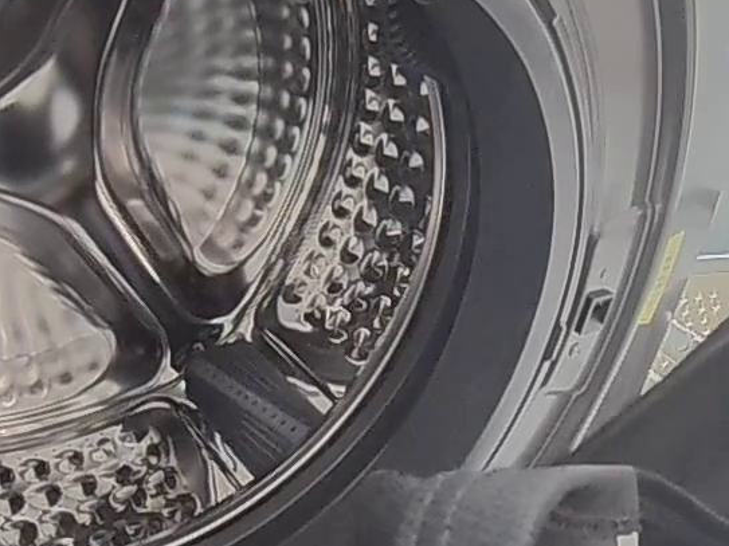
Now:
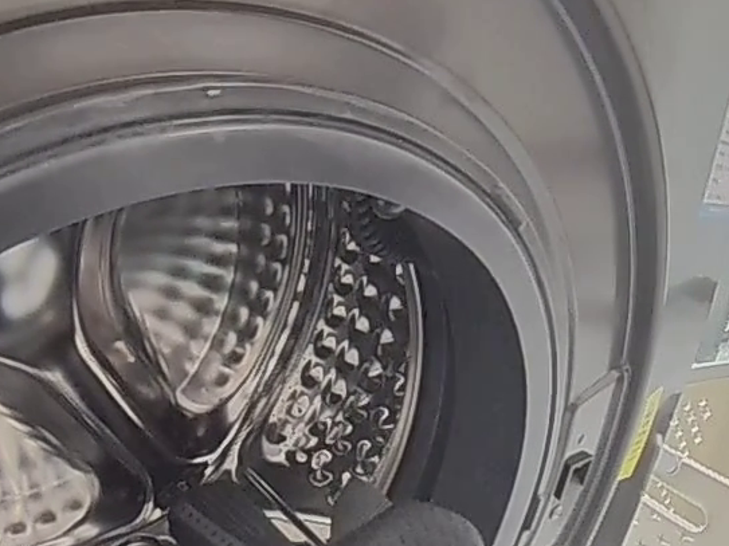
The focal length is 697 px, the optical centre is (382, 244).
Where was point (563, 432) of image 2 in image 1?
[585, 265]
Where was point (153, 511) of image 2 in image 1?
[169, 371]
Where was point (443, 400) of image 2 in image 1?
[466, 229]
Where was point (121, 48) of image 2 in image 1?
out of view
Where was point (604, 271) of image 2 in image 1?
[633, 94]
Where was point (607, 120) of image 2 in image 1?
out of view
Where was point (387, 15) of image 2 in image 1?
out of view
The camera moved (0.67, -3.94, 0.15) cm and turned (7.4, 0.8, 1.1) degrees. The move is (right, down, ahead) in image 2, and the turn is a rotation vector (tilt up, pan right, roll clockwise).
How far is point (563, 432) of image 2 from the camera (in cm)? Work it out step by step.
In image 1: (585, 265)
Lens distortion: too large to triangulate
Depth by eye ≈ 31.5 cm
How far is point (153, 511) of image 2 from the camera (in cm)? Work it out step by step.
In image 1: (169, 371)
Lens distortion: too large to triangulate
Depth by eye ≈ 53.9 cm
